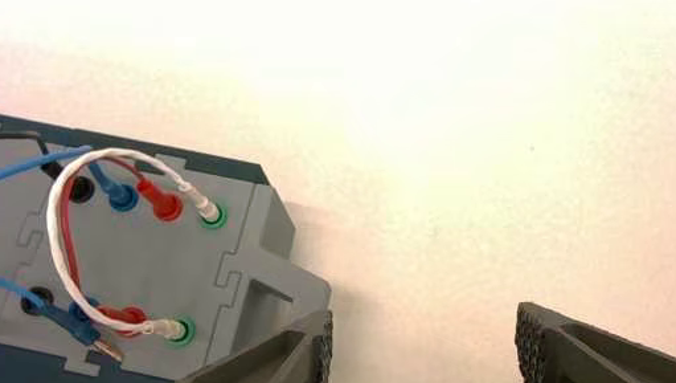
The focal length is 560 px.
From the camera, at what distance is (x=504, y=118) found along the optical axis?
381 millimetres

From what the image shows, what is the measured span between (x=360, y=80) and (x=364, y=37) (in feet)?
0.114

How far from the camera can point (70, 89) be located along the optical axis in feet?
1.350

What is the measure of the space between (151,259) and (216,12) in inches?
8.89

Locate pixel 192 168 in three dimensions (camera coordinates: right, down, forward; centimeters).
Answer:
(-7.0, -1.0, 28.2)

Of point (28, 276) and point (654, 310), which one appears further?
point (654, 310)

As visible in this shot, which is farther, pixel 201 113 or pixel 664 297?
pixel 201 113

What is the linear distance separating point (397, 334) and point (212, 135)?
181 mm

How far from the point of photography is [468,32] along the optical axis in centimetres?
40.7

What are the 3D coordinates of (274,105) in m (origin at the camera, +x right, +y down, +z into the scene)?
(-0.042, -0.058, 0.396)

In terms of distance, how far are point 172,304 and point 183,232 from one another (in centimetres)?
3.4

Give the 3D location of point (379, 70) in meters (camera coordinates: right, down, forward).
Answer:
(0.030, -0.084, 0.400)

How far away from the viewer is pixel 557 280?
33.9 cm

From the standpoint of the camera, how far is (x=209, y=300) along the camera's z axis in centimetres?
25.9

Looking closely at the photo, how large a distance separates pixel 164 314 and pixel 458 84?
248 millimetres

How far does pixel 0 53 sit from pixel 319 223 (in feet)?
0.860

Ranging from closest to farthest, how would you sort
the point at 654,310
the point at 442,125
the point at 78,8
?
1. the point at 654,310
2. the point at 442,125
3. the point at 78,8

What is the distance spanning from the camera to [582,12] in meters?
0.406

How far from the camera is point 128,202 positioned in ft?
0.896

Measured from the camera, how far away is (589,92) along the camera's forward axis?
383 mm

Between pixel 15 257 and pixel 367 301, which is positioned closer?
pixel 15 257

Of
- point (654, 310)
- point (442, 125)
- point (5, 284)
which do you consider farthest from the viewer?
point (442, 125)

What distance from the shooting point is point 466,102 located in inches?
15.23
